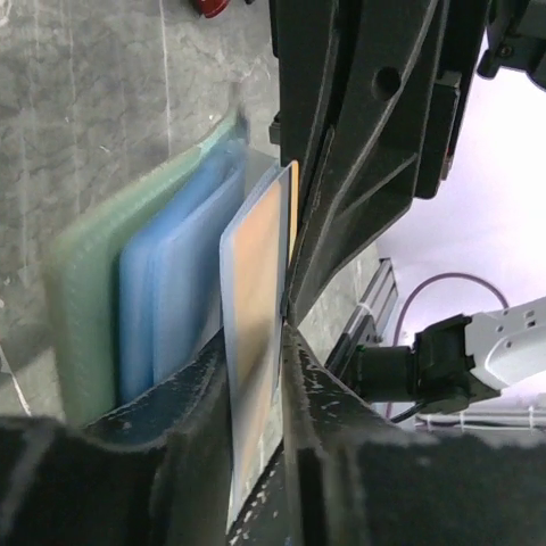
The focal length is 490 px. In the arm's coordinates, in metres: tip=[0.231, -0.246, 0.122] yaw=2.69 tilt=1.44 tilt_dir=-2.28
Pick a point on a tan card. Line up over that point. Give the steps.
Tan card: at (256, 284)
Where the gripper would land: (18, 364)
Offset right in the picture ≈ -0.024 m (as if seen from straight overhead; perspective puts the point's pixel right of the landing spot)
Offset up in the picture ≈ 0.006 m
Picture right, in the arm's axes = (cos(yaw), sin(yaw)) = (cos(2.69), sin(2.69)) = (-0.900, 0.436)
Picture up, in the arm's axes = (-sin(yaw), cos(yaw)) = (-0.436, -0.900)
Move = offset right · picture right + offset up · picture up = -0.024 · (-0.900, 0.436) + 0.006 · (-0.436, -0.900) = (0.019, -0.016) m
Goal = tip + move = (0.231, -0.246) + (0.019, -0.016) = (0.250, -0.262) m
Distance to move = √(0.019² + (-0.016)²) = 0.025 m
Lined up before the move (within 0.02 m)? 0.025 ≥ 0.02, so no
